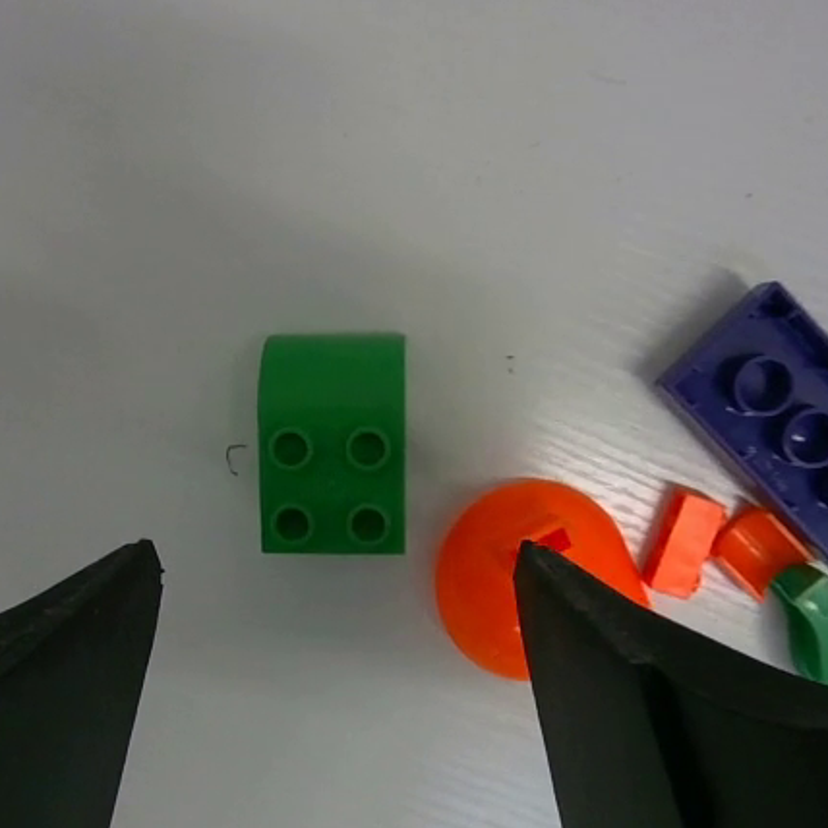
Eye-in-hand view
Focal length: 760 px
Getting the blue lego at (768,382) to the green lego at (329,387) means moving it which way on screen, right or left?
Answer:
left
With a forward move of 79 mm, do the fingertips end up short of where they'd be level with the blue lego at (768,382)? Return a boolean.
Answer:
false
